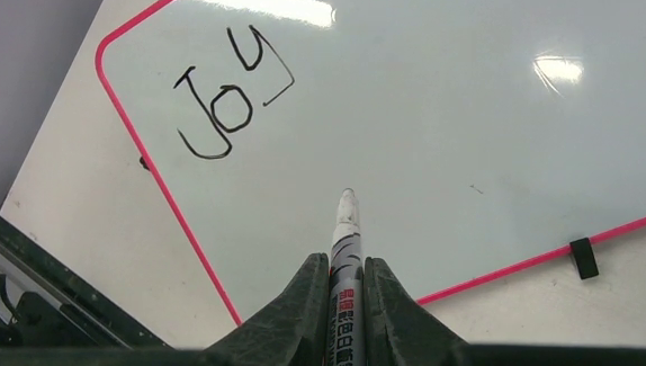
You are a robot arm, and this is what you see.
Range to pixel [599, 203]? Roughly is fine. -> 33 centimeters
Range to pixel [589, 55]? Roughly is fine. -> 31 centimeters
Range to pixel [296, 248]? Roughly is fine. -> 40 centimeters
